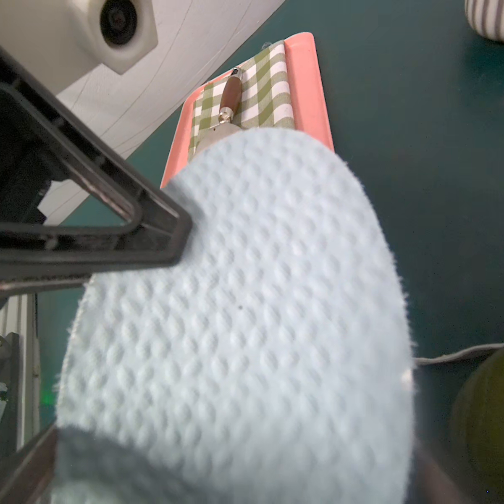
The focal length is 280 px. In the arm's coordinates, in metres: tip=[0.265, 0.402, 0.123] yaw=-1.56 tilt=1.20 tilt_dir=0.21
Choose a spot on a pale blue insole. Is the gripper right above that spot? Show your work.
Pale blue insole: pixel (249, 305)
Going straight down, the gripper lands at: (235, 412)
Gap right in the picture ≈ 0.022 m
Gap up in the picture ≈ 0.012 m
Picture right, in the arm's axes = (cos(yaw), sin(yaw)) = (cos(-1.56), sin(-1.56)) = (0.011, -1.000)
Picture up, in the arm's axes = (-sin(yaw), cos(yaw)) = (1.000, 0.011)
Move = gap right × picture right + gap up × picture up = 0.022 × (0.011, -1.000) + 0.012 × (1.000, 0.011) = (0.012, -0.022) m
Goal = tip + move = (0.265, 0.402) + (0.012, -0.022) = (0.277, 0.380) m
Length of the move = √(0.012² + (-0.022)²) = 0.025 m
Lined up (within 0.02 m)? 0.025 ≥ 0.02, so no
